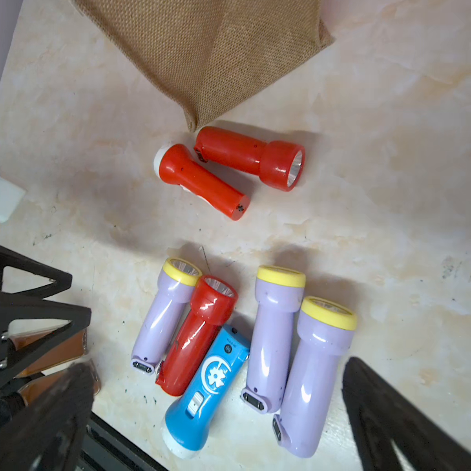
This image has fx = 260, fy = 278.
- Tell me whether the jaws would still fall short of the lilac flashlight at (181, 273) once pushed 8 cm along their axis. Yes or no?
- yes
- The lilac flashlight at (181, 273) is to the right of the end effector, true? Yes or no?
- no
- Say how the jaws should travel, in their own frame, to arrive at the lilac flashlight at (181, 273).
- 4.1 cm to the left; 8.0 cm down; 16.8 cm forward
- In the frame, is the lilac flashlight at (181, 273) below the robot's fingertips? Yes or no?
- no
